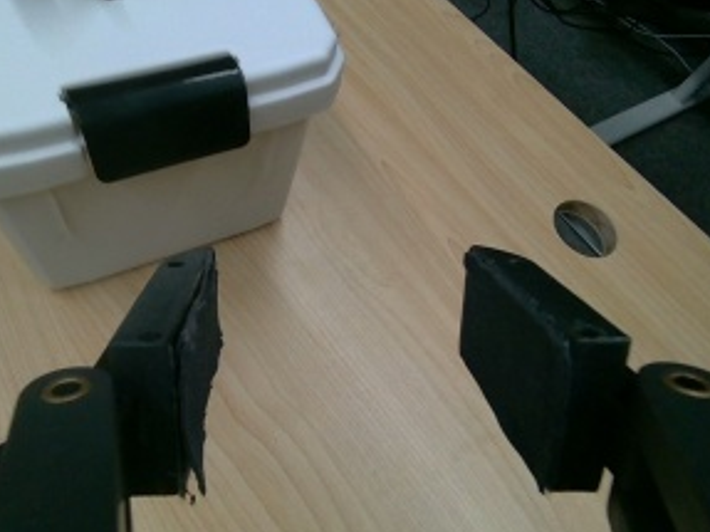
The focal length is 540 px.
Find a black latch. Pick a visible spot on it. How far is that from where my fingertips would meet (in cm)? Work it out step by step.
Where the fingertips would meet: at (338, 281), depth ≈ 11.2 cm
Black latch: at (157, 115), depth ≈ 20.9 cm
Forward = object depth − fingertip depth = 20.9 − 11.2 = 9.7 cm
Right of the fingertips ≈ -6.3 cm
Down from the fingertips ≈ -5.9 cm
Distance = √(forward² + right² + down²) = √(9.7² + (-6.3)² + (-5.9)²) = 13.0 cm
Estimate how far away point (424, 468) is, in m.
0.291
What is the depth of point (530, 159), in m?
0.413
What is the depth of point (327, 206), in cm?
36.6
